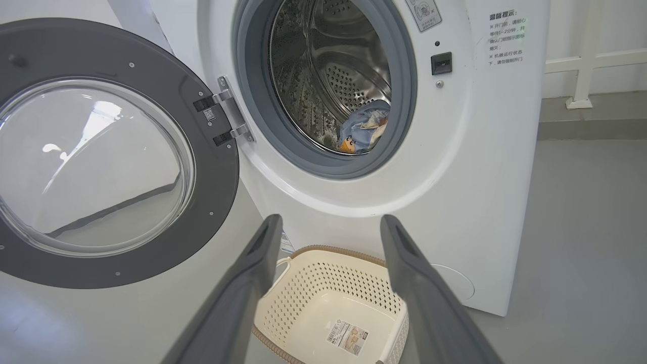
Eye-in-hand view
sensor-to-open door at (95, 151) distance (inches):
15
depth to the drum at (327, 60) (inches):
26
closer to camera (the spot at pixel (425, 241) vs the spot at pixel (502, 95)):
spot at pixel (502, 95)
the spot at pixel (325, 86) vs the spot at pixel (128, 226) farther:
spot at pixel (325, 86)
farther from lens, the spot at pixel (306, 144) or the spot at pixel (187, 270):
spot at pixel (187, 270)
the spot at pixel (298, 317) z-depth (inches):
21
